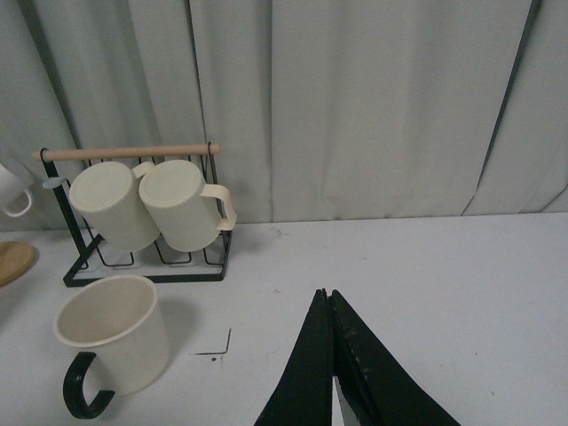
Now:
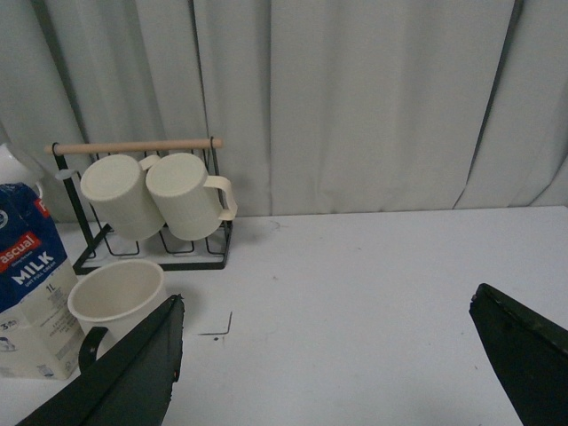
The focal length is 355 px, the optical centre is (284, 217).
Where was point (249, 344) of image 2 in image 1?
[249, 365]
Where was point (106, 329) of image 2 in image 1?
[93, 355]
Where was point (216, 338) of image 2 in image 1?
[213, 358]
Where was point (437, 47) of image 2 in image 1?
[449, 47]
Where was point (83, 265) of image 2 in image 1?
[75, 277]
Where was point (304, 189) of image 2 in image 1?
[307, 195]
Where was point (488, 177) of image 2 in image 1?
[499, 182]
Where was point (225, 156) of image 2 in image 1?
[224, 161]
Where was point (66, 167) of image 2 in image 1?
[55, 174]
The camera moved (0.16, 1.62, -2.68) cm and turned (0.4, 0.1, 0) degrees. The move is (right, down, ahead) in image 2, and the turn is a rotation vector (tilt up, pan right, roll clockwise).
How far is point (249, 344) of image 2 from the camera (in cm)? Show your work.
Same point in image 1: (249, 365)
Lens distortion: small
With the camera's turn undone = (249, 365) rotated by (-0.4, -0.1, 0) degrees = (248, 368)
Shift in y = 368 - 344 = 24 px
Pixels from centre = 368 - 217 = 151 px
Depth = (focal length * move down - pixels from centre * move ahead) / shift = (355 * 1.62 - 151 * (-2.68)) / 24 = (575.1 - (-404.68)) / 24 = 979.78 / 24 = 40.8 cm
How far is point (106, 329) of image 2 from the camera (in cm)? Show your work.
Same point in image 1: (93, 355)
Lens distortion: small
With the camera's turn undone = (93, 355) rotated by (-0.4, -0.1, 0) degrees = (92, 358)
Shift in y = 358 - 329 = 29 px
Pixels from centre = 358 - 217 = 141 px
Depth = (focal length * move down - pixels from centre * move ahead) / shift = (355 * 1.62 - 141 * (-2.68)) / 29 = (575.1 - (-377.88)) / 29 = 952.98 / 29 = 32.9 cm
